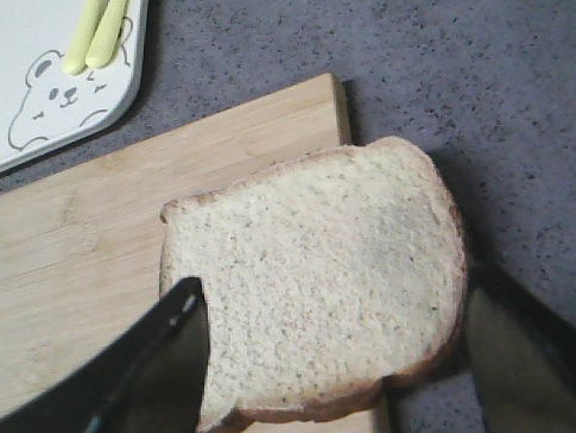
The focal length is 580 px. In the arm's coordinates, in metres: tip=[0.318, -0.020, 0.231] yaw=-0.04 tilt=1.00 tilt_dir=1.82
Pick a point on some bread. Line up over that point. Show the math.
Bread: at (327, 258)
Going straight down, the gripper lands at: (492, 414)
Error right in the image ~ -0.050 m
Error up in the image ~ 0.057 m
Image right, in the arm's axes = (cos(yaw), sin(yaw)) = (cos(-0.04), sin(-0.04)) = (0.999, -0.040)
Image up, in the arm's axes = (-sin(yaw), cos(yaw)) = (0.040, 0.999)
Move = error right * image right + error up * image up = -0.050 * (0.999, -0.040) + 0.057 * (0.040, 0.999) = (-0.048, 0.059) m
Target = tip + move = (0.318, -0.020) + (-0.048, 0.059) = (0.270, 0.039) m
Distance to move = sqrt((-0.048)**2 + 0.059**2) = 0.076 m
Already lined up (within 0.02 m)? 0.076 >= 0.02, so no
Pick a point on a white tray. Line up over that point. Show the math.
White tray: at (18, 107)
Going straight down, the gripper lands at: (492, 414)
Error right in the image ~ -0.319 m
Error up in the image ~ 0.242 m
Image right, in the arm's axes = (cos(yaw), sin(yaw)) = (cos(-0.04), sin(-0.04)) = (0.999, -0.040)
Image up, in the arm's axes = (-sin(yaw), cos(yaw)) = (0.040, 0.999)
Move = error right * image right + error up * image up = -0.319 * (0.999, -0.040) + 0.242 * (0.040, 0.999) = (-0.309, 0.255) m
Target = tip + move = (0.318, -0.020) + (-0.309, 0.255) = (0.009, 0.235) m
Distance to move = sqrt((-0.309)**2 + 0.255**2) = 0.401 m
Already lined up (within 0.02 m)? 0.401 >= 0.02, so no
